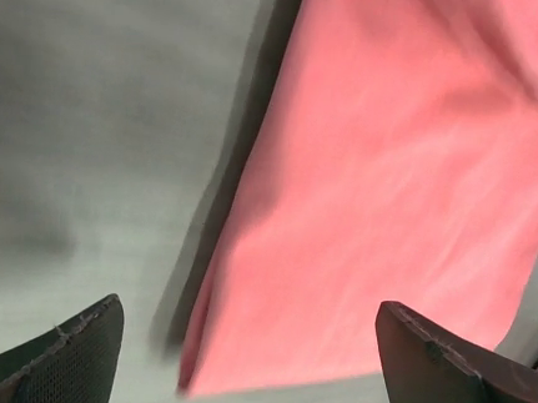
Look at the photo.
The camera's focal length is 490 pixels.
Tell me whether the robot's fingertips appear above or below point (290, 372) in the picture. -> above
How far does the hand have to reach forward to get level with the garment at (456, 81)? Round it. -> 10 centimetres
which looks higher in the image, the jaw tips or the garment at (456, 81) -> the garment at (456, 81)
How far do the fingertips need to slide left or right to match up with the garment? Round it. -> right: 8 centimetres
